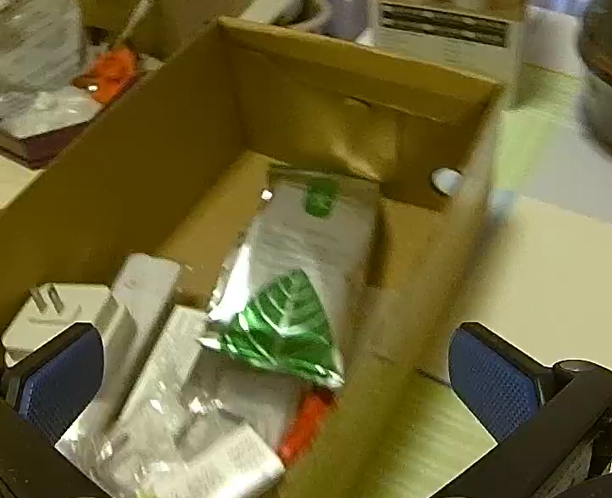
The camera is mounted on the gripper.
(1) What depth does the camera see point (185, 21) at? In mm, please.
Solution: 1119 millimetres
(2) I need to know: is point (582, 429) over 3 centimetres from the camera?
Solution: Yep
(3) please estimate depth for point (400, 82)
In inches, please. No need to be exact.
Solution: 15 inches
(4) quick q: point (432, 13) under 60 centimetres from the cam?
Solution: Yep
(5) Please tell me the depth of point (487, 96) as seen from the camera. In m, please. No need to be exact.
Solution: 0.36 metres
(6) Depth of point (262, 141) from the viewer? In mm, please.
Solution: 500 millimetres
